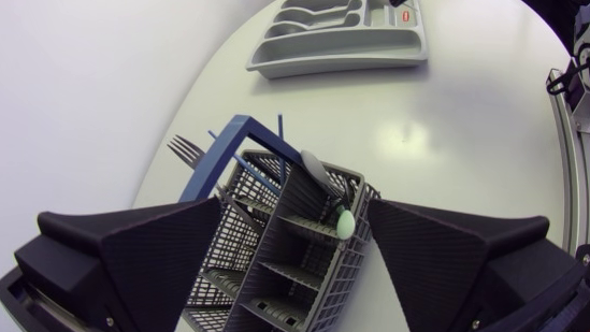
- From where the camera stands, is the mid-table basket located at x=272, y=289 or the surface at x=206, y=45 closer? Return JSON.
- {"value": "mid-table basket located at x=272, y=289"}
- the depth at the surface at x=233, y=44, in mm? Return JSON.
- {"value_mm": 677}
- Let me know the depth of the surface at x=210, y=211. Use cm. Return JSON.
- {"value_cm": 9.5}
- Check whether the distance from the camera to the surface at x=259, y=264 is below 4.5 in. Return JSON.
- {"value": false}
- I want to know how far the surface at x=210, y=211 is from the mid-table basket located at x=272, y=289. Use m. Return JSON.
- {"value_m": 0.203}
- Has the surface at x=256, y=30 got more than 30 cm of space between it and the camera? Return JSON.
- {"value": true}
